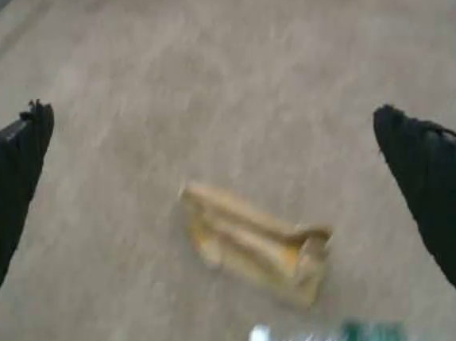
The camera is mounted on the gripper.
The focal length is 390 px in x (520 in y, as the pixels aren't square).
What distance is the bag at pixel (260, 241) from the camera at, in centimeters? 45.9
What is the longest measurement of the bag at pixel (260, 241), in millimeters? 176
